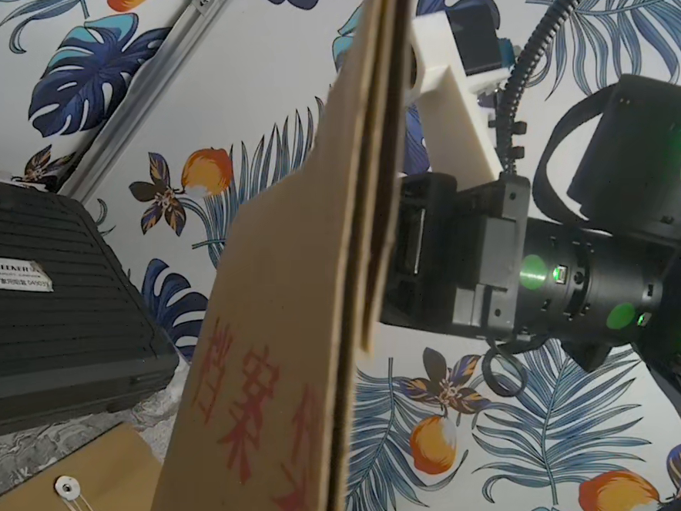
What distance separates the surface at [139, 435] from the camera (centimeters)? about 58.0 cm
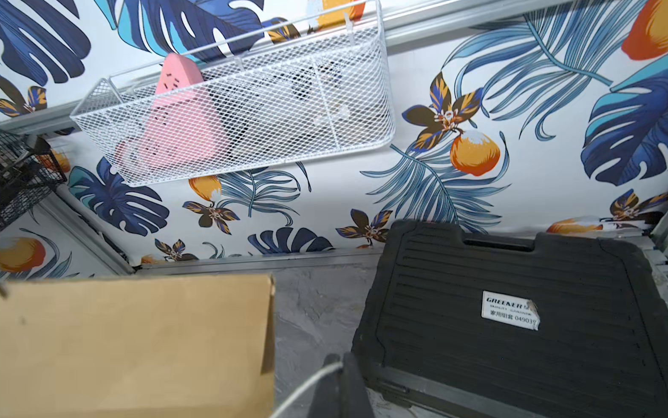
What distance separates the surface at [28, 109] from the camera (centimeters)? about 53.1 cm
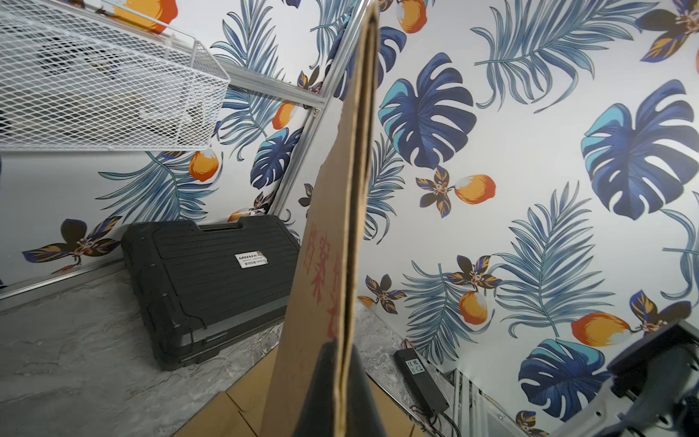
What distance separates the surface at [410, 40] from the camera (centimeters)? about 68.1 cm
